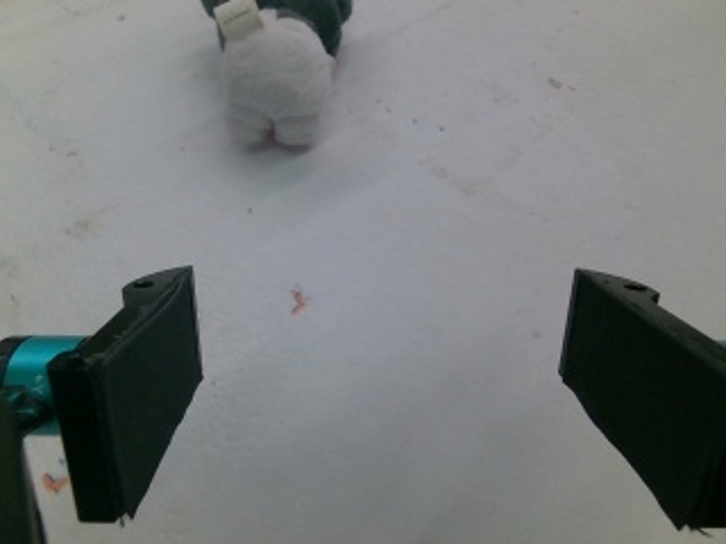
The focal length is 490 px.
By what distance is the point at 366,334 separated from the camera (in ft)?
0.587

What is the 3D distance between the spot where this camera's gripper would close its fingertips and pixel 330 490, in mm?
68

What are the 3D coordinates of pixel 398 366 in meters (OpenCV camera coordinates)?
(0.012, 0.032, 0.171)

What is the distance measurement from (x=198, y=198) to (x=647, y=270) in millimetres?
189

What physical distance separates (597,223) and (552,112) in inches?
3.00

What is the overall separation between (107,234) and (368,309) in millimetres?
119

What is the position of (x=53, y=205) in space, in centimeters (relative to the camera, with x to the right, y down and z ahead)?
(-14.4, -3.1, 21.9)

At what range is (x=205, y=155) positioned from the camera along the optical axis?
238 mm

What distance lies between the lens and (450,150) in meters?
0.238

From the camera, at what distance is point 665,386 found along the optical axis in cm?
7.8

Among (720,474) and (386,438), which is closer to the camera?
(720,474)

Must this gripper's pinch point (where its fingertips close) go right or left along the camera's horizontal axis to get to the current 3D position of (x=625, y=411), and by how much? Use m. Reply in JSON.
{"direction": "right", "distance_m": 0.042}

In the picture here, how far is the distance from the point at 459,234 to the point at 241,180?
0.336 feet

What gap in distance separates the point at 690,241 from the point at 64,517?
24.3 cm

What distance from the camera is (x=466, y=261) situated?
7.82 inches

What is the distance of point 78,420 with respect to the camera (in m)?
0.065

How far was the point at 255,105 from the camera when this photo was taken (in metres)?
0.209

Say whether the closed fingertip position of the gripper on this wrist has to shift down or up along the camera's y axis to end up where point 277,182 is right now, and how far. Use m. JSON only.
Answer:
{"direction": "up", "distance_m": 0.049}

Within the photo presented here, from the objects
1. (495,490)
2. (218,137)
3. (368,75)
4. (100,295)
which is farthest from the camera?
(368,75)

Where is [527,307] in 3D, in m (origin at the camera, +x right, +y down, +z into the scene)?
(0.060, 0.013, 0.186)

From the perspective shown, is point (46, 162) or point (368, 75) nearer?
point (46, 162)

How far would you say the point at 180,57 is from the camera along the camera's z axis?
0.293 metres

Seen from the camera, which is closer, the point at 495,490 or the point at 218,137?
the point at 495,490

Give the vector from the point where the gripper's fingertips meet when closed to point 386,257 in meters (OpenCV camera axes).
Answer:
(0.007, -0.013, 0.086)

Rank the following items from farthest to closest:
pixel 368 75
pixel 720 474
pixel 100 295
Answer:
1. pixel 368 75
2. pixel 100 295
3. pixel 720 474

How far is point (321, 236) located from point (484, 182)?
79 millimetres

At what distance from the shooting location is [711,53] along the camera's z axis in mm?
286
